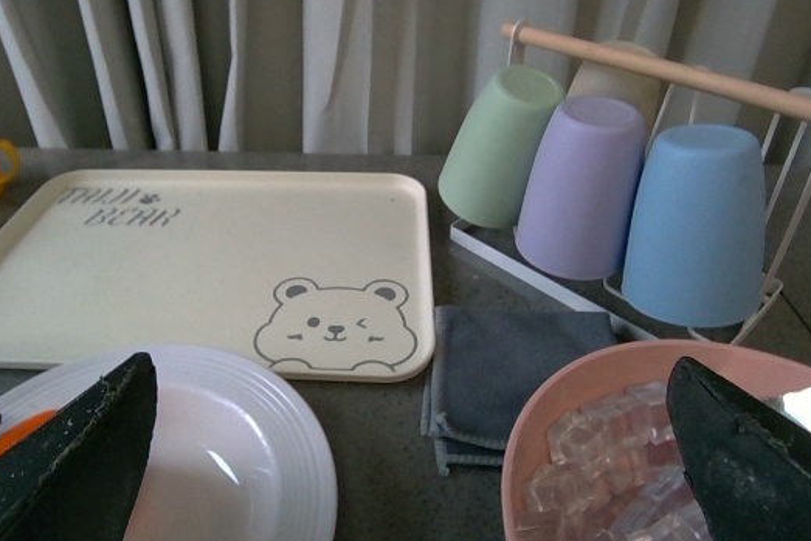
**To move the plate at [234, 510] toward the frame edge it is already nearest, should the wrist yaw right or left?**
Right.

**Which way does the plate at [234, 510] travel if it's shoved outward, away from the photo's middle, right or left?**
Left.

